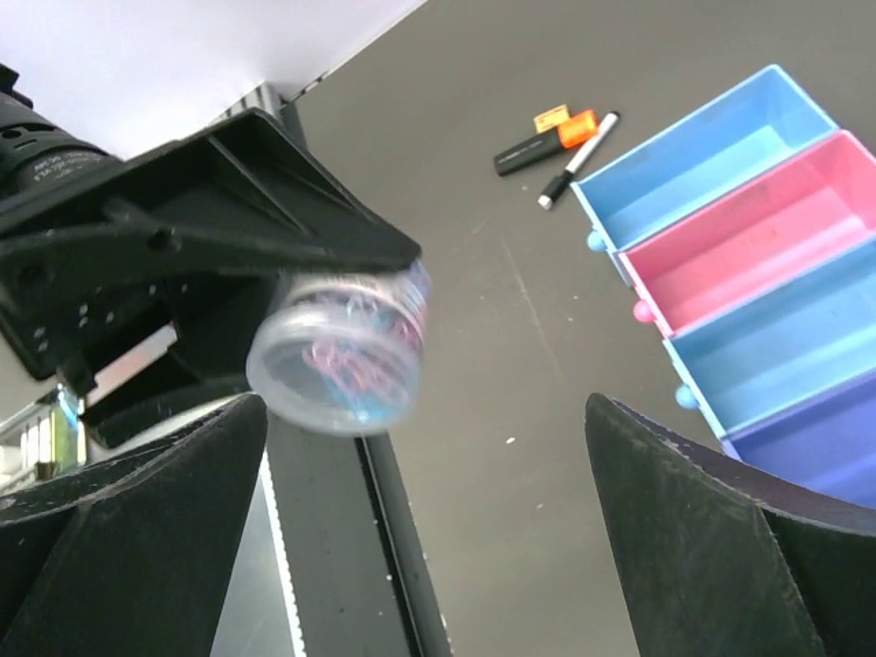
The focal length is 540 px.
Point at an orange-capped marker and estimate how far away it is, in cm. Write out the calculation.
Pixel: (564, 137)
Endpoints: (497, 170), (595, 121)
Size in pixels = √((595 - 497)² + (170 - 121)²) = 110 px
Physical size ≈ 10.4 cm
Distance = focal length × physical size / size in pixels = 540 × 10.4 / 110 = 51.1 cm
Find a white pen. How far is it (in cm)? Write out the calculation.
Pixel: (557, 185)
Endpoints: (541, 206), (616, 112)
Size in pixels = √((616 - 541)² + (206 - 112)²) = 120 px
Physical size ≈ 11.3 cm
Distance = focal length × physical size / size in pixels = 540 × 11.3 / 120 = 50.9 cm
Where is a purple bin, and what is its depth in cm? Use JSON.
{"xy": [816, 445], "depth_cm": 38.2}
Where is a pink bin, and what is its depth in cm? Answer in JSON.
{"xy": [804, 211], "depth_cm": 41.9}
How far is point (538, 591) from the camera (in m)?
0.45
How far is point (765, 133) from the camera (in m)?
0.45
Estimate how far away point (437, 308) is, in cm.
55.8
